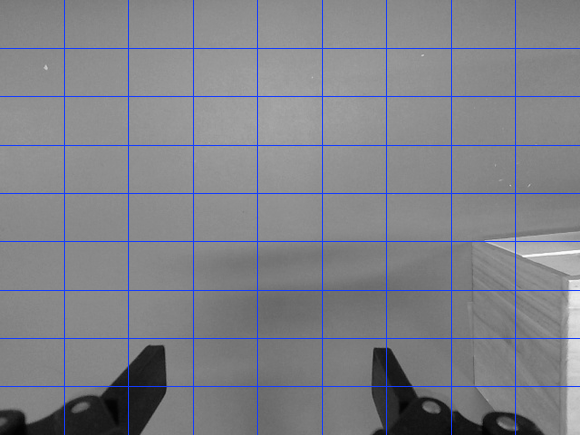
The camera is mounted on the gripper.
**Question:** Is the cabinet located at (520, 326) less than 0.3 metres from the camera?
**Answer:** no

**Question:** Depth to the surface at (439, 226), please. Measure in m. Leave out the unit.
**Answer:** 0.549

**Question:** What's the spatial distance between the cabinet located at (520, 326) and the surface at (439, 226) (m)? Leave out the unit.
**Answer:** 0.175

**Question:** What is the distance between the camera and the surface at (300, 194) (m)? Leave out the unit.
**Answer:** 0.544

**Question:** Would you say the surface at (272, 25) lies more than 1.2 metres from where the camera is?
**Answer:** no

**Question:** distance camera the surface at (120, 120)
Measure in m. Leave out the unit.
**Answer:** 0.529

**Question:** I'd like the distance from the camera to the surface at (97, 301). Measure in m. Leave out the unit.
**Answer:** 0.577

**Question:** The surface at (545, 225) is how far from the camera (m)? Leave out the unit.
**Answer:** 0.546

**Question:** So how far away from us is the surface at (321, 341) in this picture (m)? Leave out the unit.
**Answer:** 0.583

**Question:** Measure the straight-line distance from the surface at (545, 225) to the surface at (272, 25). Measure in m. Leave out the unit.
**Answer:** 0.516

